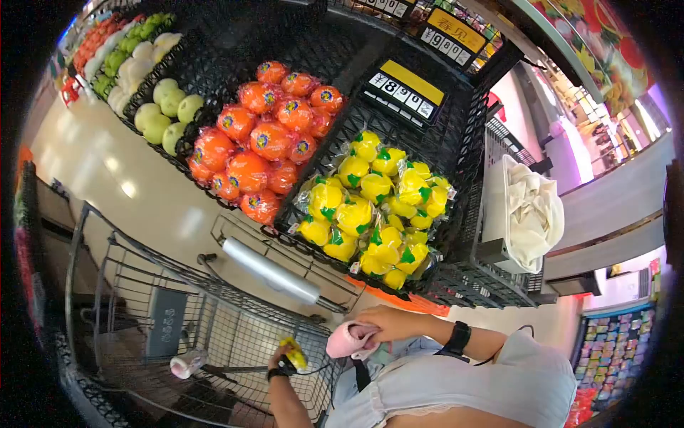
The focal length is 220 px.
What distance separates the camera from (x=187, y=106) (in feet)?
1.34

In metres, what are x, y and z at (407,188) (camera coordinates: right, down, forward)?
(0.124, -0.054, 0.443)

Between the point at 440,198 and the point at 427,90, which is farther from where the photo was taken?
the point at 427,90

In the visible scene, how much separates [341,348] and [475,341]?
245mm

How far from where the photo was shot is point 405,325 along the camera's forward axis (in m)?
0.34

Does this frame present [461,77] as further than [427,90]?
Yes

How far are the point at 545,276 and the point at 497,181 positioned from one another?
0.37 metres

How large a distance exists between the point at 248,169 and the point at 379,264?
12.66 inches

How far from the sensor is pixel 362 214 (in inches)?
16.41

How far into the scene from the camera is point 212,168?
1.248ft

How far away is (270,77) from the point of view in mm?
453

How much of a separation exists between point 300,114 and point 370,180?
0.20m

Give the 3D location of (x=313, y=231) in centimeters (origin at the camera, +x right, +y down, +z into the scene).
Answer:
(-7.2, 3.6, 45.0)

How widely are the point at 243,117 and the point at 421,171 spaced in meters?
0.42

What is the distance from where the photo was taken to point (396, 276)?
45.9cm

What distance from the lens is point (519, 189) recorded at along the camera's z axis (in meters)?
0.43

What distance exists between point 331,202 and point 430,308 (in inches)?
34.11

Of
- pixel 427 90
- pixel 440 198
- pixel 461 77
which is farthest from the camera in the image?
pixel 461 77

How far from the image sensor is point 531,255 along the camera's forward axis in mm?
389

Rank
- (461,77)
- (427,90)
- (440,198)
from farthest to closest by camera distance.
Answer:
(461,77) → (427,90) → (440,198)

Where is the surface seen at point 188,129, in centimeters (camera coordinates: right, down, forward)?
(-36.0, -19.1, 37.0)

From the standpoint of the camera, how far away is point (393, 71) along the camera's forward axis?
0.51m
